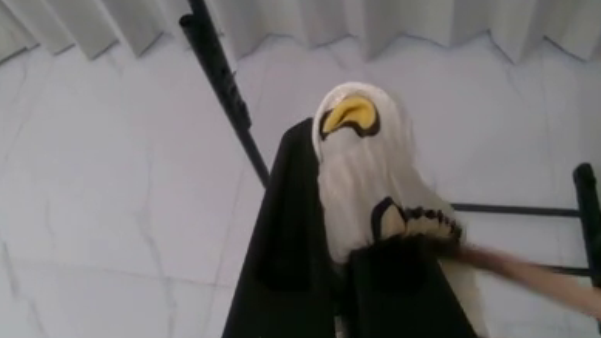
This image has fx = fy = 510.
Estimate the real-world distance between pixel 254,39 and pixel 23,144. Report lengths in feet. The actual distance between pixel 254,39 and pixel 23,144 is close to 3 feet.
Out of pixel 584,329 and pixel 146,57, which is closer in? The nearer to the camera, of pixel 584,329 and pixel 146,57, is pixel 584,329.
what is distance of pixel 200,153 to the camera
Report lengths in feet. The estimated depth of pixel 200,153 from the camera is 5 feet.
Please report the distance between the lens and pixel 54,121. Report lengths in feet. The range from the camera to pixel 54,121 is 5 feet.
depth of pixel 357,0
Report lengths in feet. The range from the camera to pixel 357,0 is 4 feet.
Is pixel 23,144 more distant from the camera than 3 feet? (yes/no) yes
